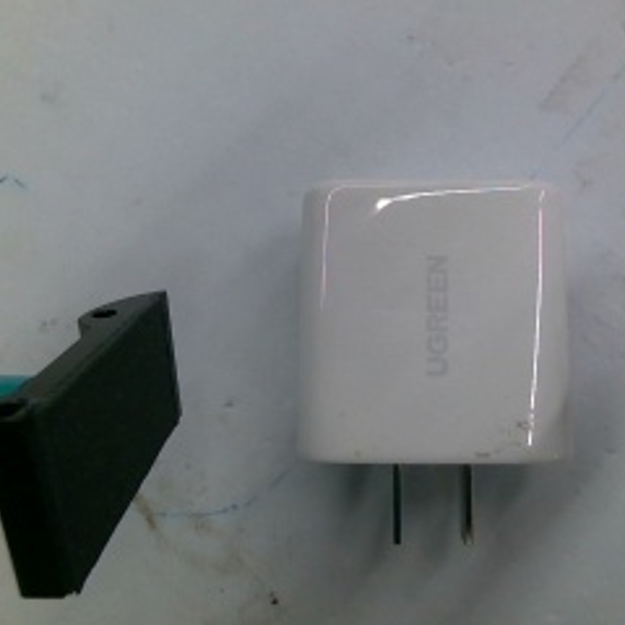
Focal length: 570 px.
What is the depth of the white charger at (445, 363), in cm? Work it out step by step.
True size ≈ 4.5 cm
Edges: (298, 363), (566, 363)
Apparent size = 566 − 298 = 268 px
Depth = focal length × true size ÷ apparent size = 570 × 4.5 ÷ 268 = 9.6 cm
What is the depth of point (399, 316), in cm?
9.6
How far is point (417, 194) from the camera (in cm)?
9.8
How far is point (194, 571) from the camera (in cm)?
11.6
